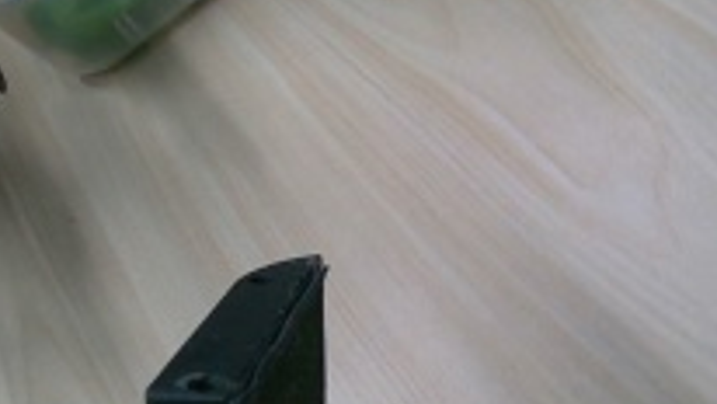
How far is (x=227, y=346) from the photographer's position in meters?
0.078

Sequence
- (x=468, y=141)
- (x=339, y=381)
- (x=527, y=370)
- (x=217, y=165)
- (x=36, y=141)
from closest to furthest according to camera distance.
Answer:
(x=527, y=370)
(x=339, y=381)
(x=468, y=141)
(x=217, y=165)
(x=36, y=141)

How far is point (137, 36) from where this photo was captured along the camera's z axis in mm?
308

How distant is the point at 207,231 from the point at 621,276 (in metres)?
0.135

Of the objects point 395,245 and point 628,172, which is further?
point 395,245

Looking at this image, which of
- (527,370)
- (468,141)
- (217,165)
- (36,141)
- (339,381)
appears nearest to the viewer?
(527,370)

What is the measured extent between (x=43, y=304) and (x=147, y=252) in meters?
0.041

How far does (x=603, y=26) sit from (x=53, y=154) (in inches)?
8.27

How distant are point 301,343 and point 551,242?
0.423 ft

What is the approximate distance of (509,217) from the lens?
0.210 meters

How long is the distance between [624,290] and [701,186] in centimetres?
3.5

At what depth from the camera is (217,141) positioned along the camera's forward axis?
27.5 centimetres

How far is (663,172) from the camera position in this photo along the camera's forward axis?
7.77 inches

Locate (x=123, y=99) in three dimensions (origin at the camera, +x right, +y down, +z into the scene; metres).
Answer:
(-0.089, -0.039, 0.309)

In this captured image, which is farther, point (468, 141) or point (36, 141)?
point (36, 141)

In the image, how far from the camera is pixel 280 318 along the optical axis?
8.4 centimetres

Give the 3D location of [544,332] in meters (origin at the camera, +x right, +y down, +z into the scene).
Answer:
(0.048, 0.034, 0.189)

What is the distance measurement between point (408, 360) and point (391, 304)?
0.059 feet

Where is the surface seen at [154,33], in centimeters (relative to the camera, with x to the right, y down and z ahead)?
(-8.0, -6.7, 32.2)

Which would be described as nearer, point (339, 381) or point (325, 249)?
point (339, 381)

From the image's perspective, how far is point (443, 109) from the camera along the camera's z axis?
24.1cm

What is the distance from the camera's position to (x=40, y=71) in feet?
1.119

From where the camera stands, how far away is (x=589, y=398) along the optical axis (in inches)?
6.90
